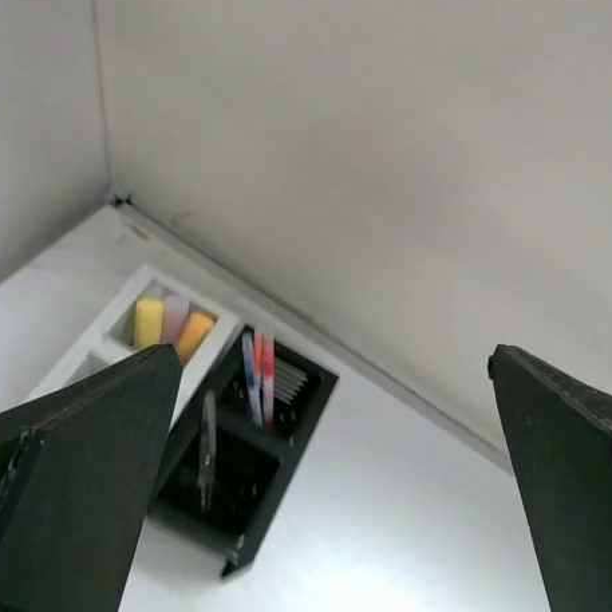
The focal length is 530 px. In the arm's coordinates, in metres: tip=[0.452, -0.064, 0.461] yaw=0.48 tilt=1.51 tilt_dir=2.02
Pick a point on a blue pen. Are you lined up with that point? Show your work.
Blue pen: pixel (248, 336)
Where the gripper would land if lowered straight down: (170, 571)
Offset right in the image: about 0.022 m
Offset up in the image: about 0.183 m
Image right, in the arm's axes = (cos(yaw), sin(yaw)) = (cos(0.48), sin(0.48)) = (0.887, 0.462)
Image up, in the arm's axes = (-sin(yaw), cos(yaw)) = (-0.462, 0.887)
Move = offset right * image right + offset up * image up = 0.022 * (0.887, 0.462) + 0.183 * (-0.462, 0.887) = (-0.065, 0.172) m
Goal = tip + move = (0.452, -0.064) + (-0.065, 0.172) = (0.387, 0.108) m
Length of the move = sqrt((-0.065)^2 + 0.172^2) = 0.184 m
Lined up (within 0.02 m)? 0.184 >= 0.02, so no
